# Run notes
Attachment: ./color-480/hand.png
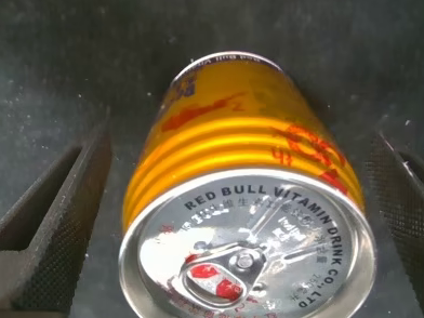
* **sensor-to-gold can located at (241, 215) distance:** 7.3 cm
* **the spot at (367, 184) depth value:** 17.0 cm
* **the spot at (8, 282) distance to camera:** 7.0 cm
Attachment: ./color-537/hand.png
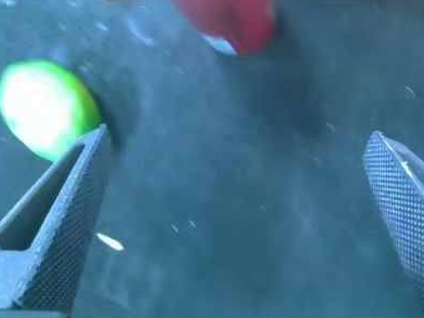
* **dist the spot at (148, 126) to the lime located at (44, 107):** 7.7 cm
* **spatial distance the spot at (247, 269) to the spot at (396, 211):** 17.6 cm
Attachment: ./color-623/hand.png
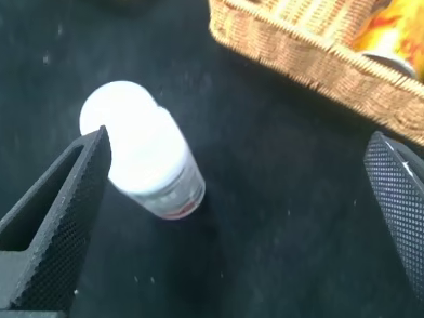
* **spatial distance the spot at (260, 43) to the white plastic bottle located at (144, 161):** 18.6 cm
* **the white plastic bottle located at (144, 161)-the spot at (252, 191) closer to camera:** the white plastic bottle located at (144, 161)
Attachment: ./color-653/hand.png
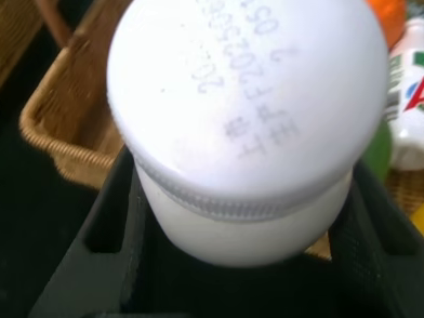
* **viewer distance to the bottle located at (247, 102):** 6.5 cm
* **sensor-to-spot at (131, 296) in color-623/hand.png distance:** 28.9 cm
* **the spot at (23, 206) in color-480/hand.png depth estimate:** 8.9 cm
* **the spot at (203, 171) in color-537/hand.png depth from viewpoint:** 27.3 cm
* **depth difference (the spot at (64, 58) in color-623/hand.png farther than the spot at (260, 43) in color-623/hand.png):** 5.5 cm
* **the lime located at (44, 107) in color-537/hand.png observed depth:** 24.3 cm
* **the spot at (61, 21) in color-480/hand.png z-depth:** 13.7 cm
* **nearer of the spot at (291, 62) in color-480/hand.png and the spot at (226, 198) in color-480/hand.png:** the spot at (226, 198) in color-480/hand.png
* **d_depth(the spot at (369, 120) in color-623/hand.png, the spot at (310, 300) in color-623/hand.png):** 4.2 cm
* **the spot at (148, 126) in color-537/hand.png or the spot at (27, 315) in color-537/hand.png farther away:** the spot at (148, 126) in color-537/hand.png
